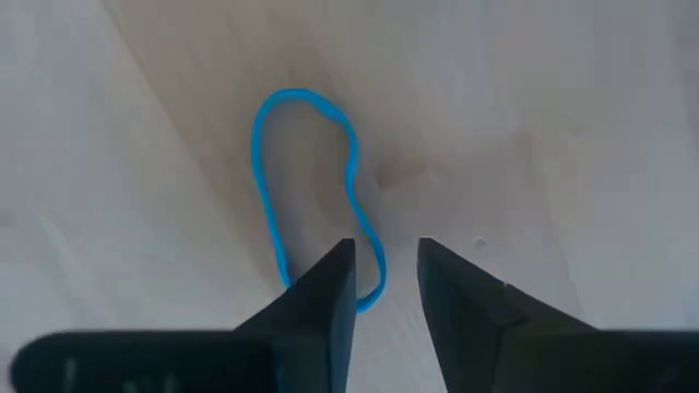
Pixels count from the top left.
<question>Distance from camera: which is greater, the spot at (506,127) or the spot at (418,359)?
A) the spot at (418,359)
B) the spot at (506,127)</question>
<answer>A) the spot at (418,359)</answer>
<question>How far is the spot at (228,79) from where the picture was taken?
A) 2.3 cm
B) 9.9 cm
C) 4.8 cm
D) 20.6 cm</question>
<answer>B) 9.9 cm</answer>
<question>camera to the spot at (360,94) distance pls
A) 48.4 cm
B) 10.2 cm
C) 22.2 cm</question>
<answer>B) 10.2 cm</answer>
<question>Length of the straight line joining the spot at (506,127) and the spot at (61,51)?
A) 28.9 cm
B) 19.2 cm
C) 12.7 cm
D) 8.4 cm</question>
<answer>C) 12.7 cm</answer>
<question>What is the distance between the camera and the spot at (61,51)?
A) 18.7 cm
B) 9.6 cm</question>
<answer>B) 9.6 cm</answer>
